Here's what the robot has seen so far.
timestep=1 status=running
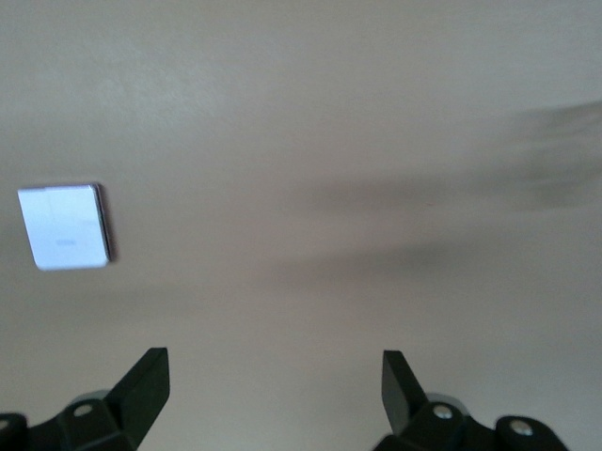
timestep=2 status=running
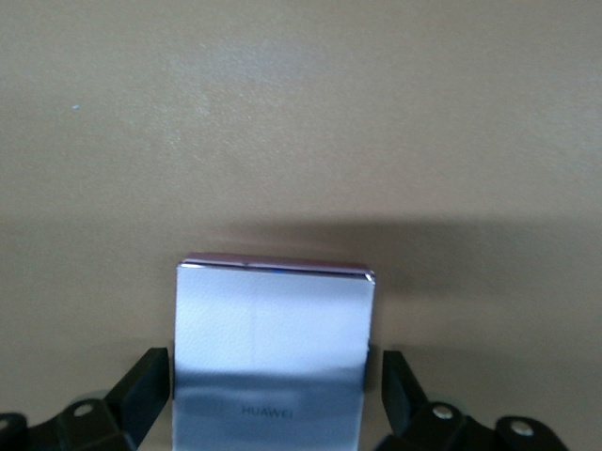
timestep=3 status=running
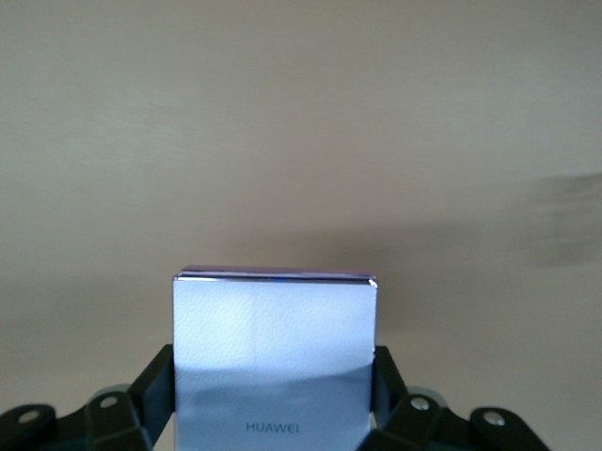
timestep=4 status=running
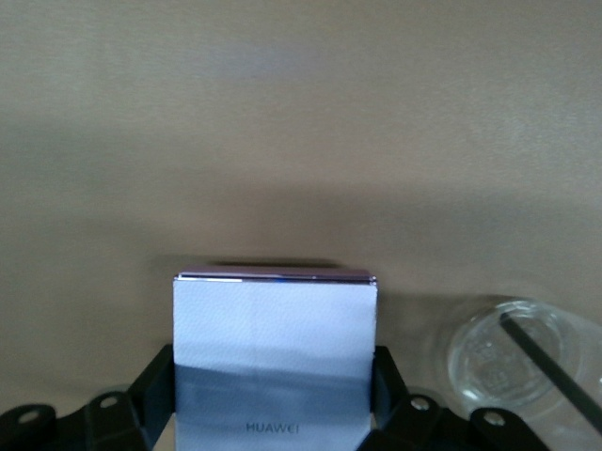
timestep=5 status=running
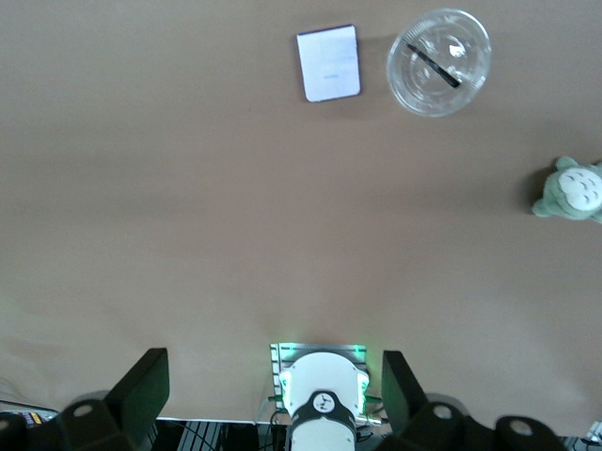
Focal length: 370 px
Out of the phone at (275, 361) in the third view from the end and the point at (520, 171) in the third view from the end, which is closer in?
the phone at (275, 361) in the third view from the end
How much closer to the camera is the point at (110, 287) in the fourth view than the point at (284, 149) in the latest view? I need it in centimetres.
39.1 centimetres
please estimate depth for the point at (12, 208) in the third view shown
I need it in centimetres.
34.6 centimetres
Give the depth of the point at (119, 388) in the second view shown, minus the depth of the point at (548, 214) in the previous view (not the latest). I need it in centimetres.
-4.1 centimetres
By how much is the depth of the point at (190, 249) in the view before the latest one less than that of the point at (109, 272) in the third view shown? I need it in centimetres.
20.6 centimetres
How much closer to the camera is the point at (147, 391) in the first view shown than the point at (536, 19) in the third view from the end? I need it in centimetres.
25.5 centimetres
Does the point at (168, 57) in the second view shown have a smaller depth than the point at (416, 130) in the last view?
yes
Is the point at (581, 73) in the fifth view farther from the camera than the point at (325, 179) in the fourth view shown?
yes
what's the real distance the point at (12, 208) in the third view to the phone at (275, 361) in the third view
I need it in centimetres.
34.8 centimetres
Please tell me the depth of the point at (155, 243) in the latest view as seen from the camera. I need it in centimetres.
64.4 centimetres
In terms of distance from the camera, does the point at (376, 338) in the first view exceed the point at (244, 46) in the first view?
yes
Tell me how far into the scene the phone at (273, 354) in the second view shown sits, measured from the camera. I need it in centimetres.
13.8 centimetres
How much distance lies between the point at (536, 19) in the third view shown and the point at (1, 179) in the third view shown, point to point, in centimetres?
56.3 centimetres
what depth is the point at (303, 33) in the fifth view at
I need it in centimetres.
47.6 centimetres
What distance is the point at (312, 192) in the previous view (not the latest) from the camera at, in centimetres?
15.4 centimetres
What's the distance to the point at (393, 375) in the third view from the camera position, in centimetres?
12.6 centimetres
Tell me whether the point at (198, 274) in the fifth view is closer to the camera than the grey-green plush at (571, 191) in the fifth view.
no
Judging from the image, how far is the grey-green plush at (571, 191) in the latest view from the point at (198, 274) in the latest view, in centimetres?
60.4 centimetres
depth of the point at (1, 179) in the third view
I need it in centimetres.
34.2 centimetres
